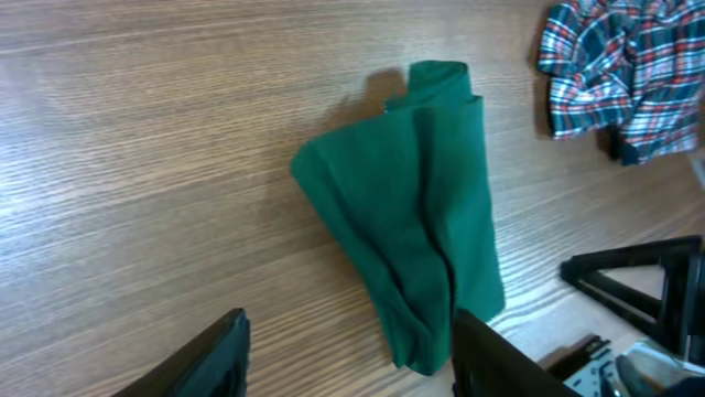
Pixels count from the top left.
(1) From this vantage point, how far off is the green cloth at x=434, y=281?
Solution: 12.0 in.
(2) teleop check: sideways distance from claw to the green cloth?
Solution: Approximately 2.7 in right.
